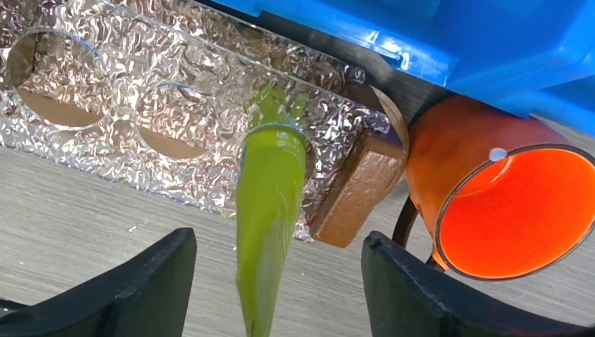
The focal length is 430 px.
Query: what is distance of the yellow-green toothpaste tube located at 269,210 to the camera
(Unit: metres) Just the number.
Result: 0.140
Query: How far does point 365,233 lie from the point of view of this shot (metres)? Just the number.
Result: 0.337
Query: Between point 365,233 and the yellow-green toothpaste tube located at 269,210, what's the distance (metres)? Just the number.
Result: 0.210
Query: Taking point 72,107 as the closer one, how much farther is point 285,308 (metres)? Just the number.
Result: 0.199
